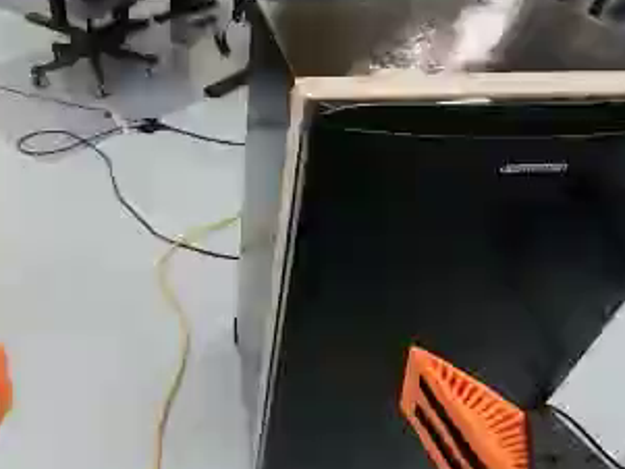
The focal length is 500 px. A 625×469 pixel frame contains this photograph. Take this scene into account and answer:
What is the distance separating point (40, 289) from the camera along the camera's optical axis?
1.269 metres

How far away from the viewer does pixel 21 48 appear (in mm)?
2732

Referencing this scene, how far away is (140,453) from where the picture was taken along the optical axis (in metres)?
0.965

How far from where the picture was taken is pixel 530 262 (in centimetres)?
66.2

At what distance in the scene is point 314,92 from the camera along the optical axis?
0.511 metres

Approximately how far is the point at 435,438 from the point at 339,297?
0.474 metres

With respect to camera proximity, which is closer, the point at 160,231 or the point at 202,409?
the point at 202,409

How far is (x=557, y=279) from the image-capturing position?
2.271ft

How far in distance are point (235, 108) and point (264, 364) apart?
1.775m

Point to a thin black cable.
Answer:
(125,200)

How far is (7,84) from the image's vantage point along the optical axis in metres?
2.320

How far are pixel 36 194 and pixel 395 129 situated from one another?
1.530 meters

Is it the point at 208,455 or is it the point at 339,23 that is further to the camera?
the point at 208,455

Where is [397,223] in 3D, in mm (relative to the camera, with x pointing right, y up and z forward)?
(90, 11, 579)

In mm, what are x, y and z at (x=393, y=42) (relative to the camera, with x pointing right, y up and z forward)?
(94, 234, 651)

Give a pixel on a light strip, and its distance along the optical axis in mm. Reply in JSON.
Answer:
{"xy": [511, 90], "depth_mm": 556}

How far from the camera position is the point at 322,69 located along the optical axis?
0.562 m

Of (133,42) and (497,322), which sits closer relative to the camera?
(497,322)

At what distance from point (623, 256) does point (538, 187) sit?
18.7 centimetres

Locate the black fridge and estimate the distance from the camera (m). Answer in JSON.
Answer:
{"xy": [497, 279], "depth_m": 0.670}
